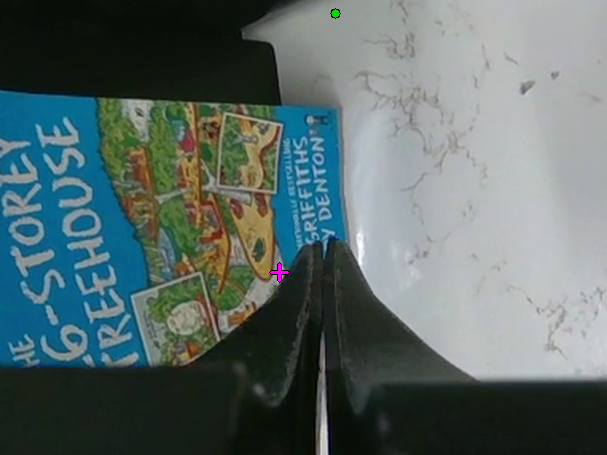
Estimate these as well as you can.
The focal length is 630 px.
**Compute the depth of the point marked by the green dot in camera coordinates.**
365 mm

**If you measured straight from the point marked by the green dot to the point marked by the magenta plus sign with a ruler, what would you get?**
158 mm

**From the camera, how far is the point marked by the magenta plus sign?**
334 mm

